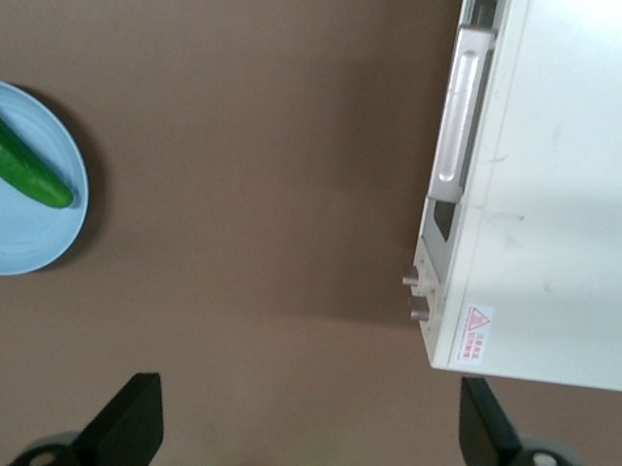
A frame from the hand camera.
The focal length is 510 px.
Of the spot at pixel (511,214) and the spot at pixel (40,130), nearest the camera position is the spot at pixel (511,214).
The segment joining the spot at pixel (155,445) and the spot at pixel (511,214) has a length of 31.1 centimetres.
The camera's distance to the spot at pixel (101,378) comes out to 69.2 centimetres.
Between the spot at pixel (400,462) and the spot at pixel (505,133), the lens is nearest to the spot at pixel (505,133).
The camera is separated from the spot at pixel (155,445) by 13.9 centimetres.
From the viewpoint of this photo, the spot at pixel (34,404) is 71.0 centimetres away.
